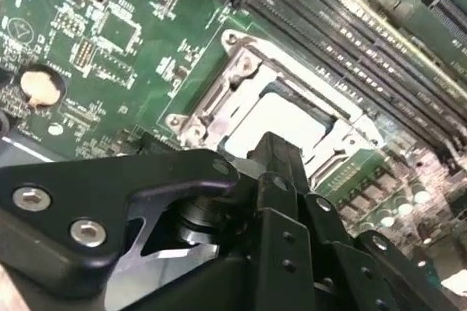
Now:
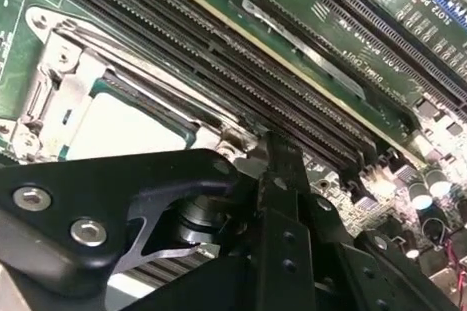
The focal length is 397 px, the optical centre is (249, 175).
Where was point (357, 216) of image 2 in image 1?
[442, 190]
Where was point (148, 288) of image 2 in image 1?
hidden
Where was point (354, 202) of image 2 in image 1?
[450, 176]
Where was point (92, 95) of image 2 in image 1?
[261, 95]
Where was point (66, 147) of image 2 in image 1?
[226, 136]
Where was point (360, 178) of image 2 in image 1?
[455, 157]
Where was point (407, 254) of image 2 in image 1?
out of view
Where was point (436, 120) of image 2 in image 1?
out of view
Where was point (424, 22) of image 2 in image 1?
out of view
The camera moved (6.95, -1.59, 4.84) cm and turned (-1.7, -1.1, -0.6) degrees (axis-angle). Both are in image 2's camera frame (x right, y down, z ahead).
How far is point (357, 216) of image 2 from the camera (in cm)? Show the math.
In image 1: (442, 190)
Lens distortion: small
Without the rotation = (442, 190) rotated by (1.7, 1.1, 0.6) degrees = (451, 180)
Shift in x = 451 - 357 = 94 px
Pixels from centre = 451 - 249 = 202 px
Depth = (focal length * move right - pixels from centre * move ahead) / shift = (397 * 6.95 - 202 * 4.84) / 94 = (2759.15 - 977.68) / 94 = 1781.47 / 94 = 19.0 cm
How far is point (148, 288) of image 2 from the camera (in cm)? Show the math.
In image 1: hidden, so can't triangulate
Estimated depth: about 23.6 cm
